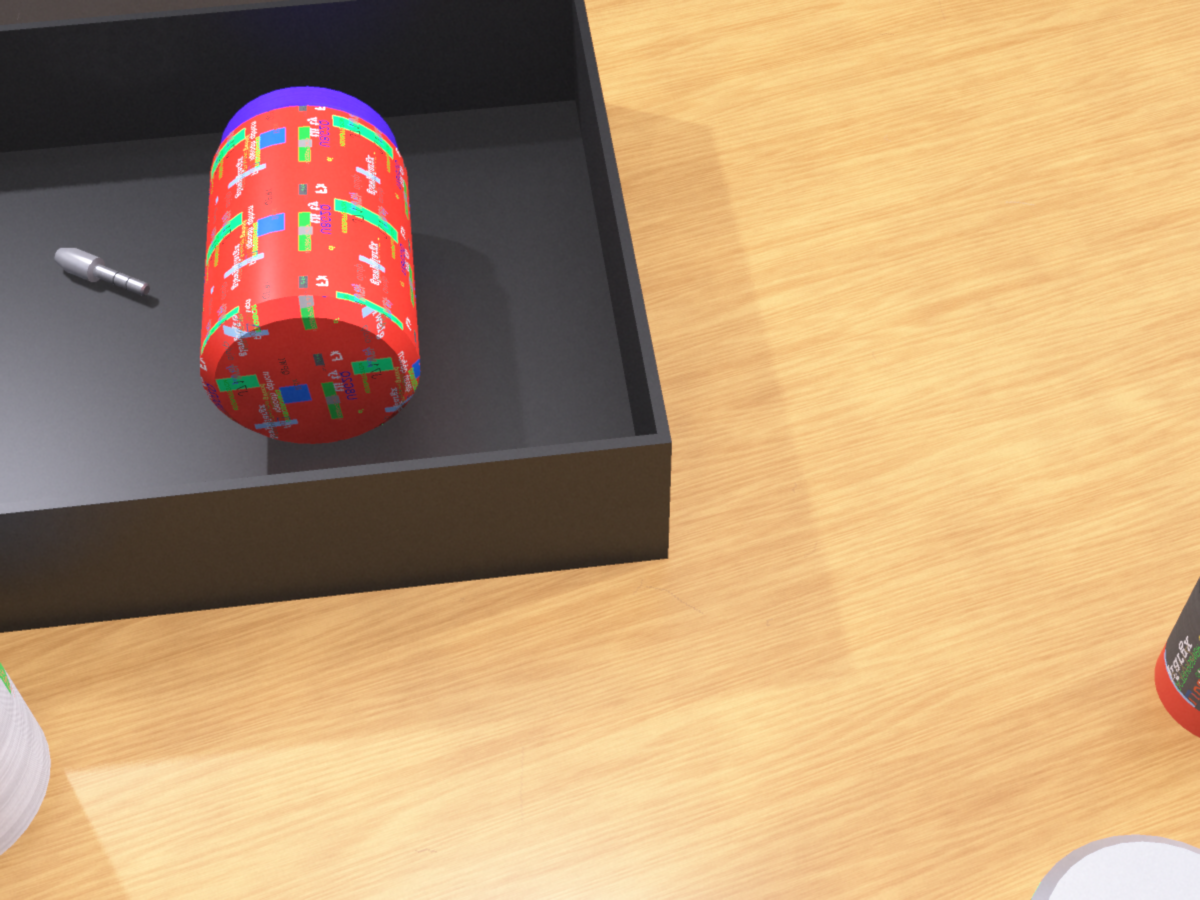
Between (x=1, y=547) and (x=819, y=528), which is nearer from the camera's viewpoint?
(x=1, y=547)

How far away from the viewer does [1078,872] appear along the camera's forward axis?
0.420 metres

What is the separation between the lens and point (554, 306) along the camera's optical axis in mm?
709

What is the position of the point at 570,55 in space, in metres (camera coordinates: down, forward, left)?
(-0.202, 0.782, 0.015)

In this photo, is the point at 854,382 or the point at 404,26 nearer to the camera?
the point at 854,382

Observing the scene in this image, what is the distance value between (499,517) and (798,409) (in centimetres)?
15.8

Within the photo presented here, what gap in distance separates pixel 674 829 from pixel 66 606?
0.826ft

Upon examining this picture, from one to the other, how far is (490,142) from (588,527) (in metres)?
0.269

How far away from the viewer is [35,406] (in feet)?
2.216

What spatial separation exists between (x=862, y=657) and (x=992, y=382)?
0.159 meters

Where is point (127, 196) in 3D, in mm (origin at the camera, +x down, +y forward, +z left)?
(-127, 762, 236)

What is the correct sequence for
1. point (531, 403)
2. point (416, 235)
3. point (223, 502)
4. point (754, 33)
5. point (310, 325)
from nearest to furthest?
point (223, 502) → point (310, 325) → point (531, 403) → point (416, 235) → point (754, 33)

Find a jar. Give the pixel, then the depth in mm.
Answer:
[309,270], 600 mm

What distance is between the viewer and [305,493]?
56.0 centimetres

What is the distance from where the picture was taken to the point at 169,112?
0.778m

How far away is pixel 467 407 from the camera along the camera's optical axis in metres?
0.671

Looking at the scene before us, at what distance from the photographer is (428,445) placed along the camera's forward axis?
0.658m

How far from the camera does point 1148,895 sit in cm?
41.5
